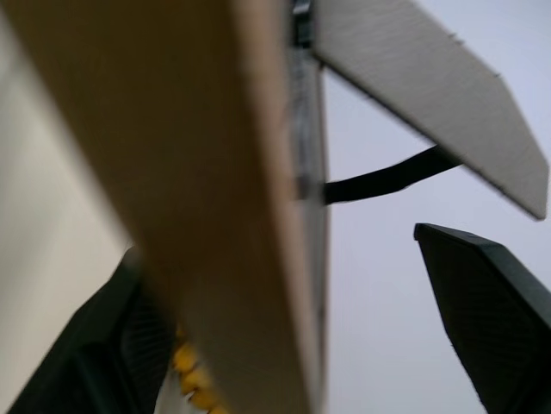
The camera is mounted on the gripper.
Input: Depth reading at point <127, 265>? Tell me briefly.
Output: Roughly 7.3 centimeters.
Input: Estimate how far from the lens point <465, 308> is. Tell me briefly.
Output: Somewhere near 7.8 centimeters.
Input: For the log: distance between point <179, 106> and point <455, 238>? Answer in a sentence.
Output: It's about 7.1 centimeters.
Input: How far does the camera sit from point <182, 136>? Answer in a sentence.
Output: It's 5.5 centimeters away.
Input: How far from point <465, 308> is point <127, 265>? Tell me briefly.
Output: Looks like 7.7 centimeters.
